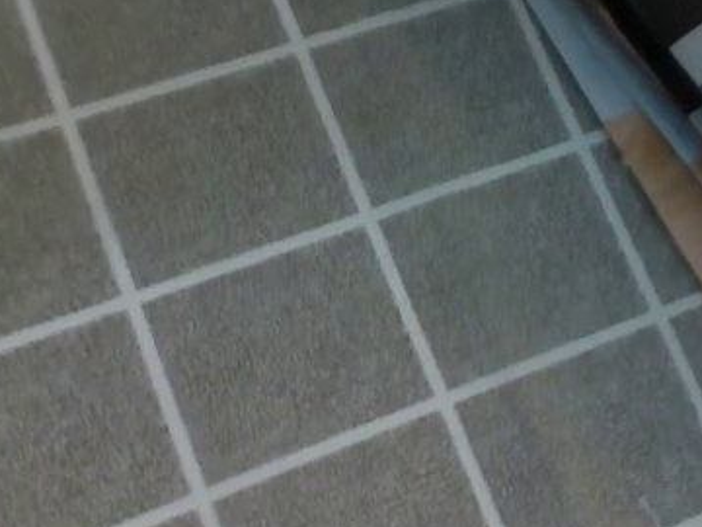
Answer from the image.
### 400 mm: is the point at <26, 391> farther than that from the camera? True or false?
False.

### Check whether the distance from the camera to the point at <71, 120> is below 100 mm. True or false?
False.

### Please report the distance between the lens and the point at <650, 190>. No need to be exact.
Estimated at 235 mm.

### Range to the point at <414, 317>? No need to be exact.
Its depth is about 224 mm.

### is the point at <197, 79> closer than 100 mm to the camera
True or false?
False.

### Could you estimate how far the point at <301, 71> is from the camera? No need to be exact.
Around 235 mm.

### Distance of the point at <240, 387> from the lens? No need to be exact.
It's about 218 mm away.

